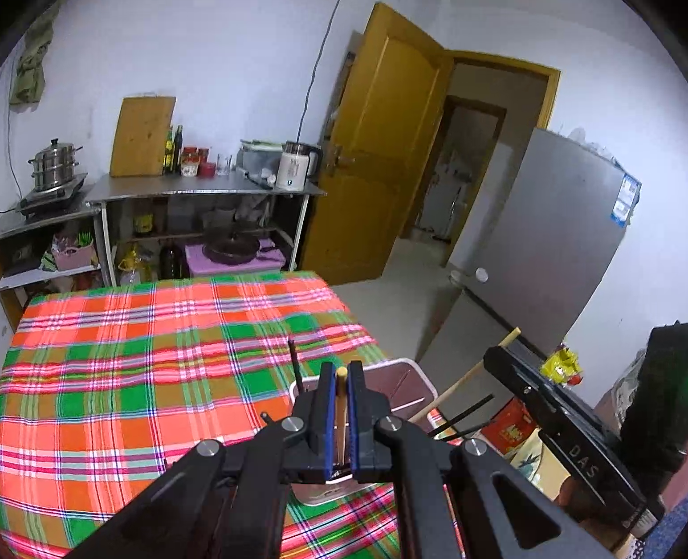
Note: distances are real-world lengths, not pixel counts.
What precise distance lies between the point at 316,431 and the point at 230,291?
0.52 metres

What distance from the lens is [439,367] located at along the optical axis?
4.052ft

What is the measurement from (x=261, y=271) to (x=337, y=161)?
72.5 cm

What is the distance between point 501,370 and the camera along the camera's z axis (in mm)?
142

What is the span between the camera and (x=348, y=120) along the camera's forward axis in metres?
1.32

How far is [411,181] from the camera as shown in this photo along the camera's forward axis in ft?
6.16

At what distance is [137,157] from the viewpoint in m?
1.00

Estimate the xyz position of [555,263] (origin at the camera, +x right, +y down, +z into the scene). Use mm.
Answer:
(760, -71, 771)

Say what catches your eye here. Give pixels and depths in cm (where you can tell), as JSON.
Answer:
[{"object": "grey fridge", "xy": [556, 241], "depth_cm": 75.8}, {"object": "pale wooden stick utensil", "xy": [340, 406]}, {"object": "yellow door", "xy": [379, 148], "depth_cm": 153.5}, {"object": "pink utensil holder", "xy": [410, 380], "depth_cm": 29.0}]

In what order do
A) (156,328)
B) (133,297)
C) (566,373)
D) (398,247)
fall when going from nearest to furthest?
(156,328)
(133,297)
(566,373)
(398,247)

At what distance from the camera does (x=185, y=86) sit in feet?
3.24

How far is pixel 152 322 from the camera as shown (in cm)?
39.9

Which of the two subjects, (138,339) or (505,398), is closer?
(138,339)

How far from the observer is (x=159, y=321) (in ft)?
1.33

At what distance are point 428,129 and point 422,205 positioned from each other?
1.76 meters

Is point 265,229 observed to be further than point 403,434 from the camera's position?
Yes

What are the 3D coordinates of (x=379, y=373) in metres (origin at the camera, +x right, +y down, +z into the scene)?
(0.038, 0.101, 0.281)

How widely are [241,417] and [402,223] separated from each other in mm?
1973
